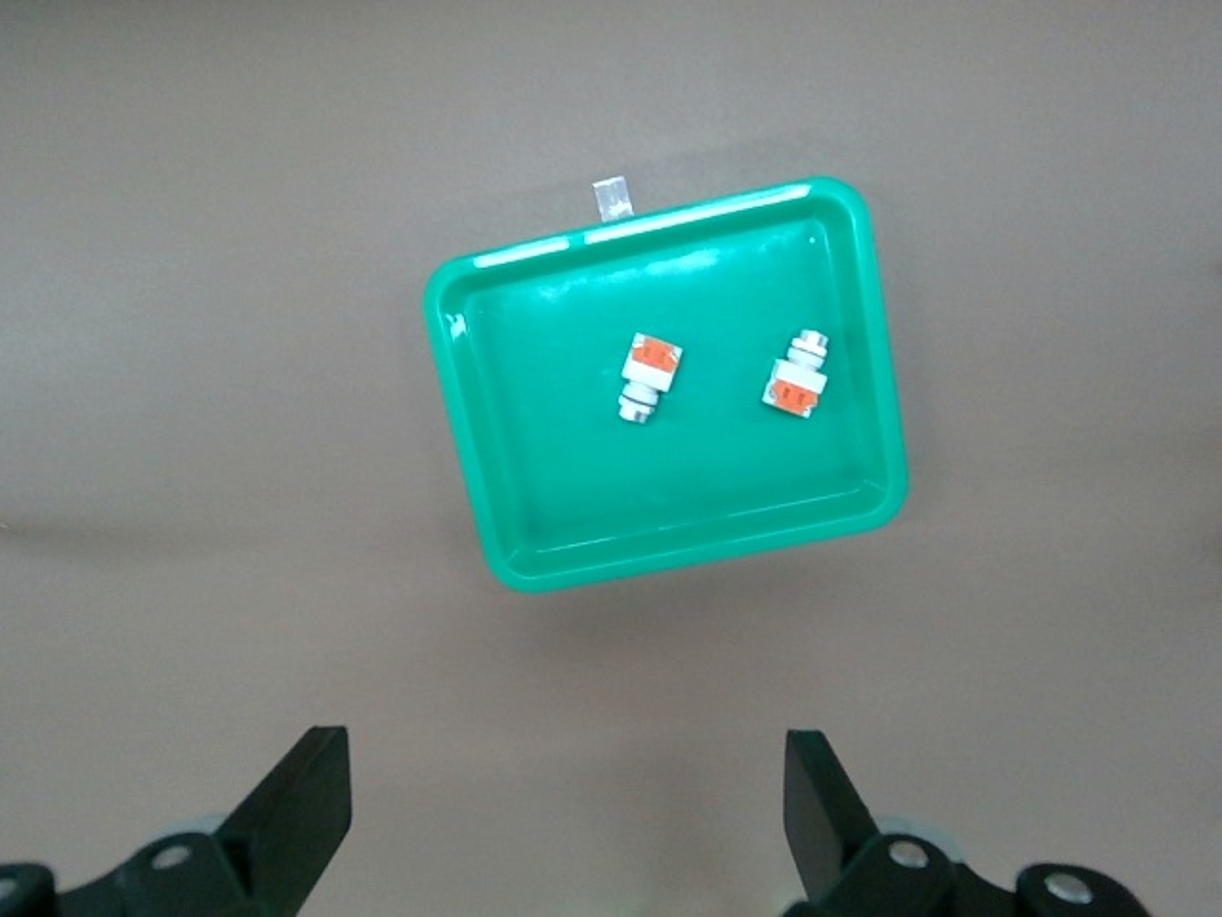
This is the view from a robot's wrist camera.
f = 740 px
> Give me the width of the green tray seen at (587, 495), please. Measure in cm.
Roughly 33.0 cm
